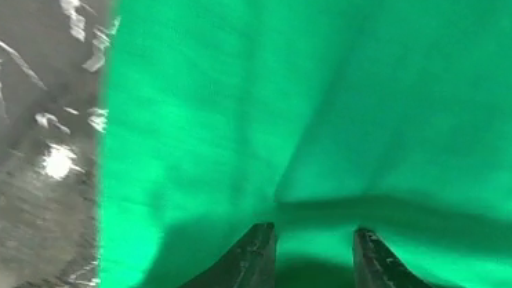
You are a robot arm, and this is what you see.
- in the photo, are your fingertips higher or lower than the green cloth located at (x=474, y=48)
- In the photo, the fingertips appear lower than the green cloth located at (x=474, y=48).
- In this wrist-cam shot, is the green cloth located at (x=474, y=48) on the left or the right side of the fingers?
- Hmm, right.
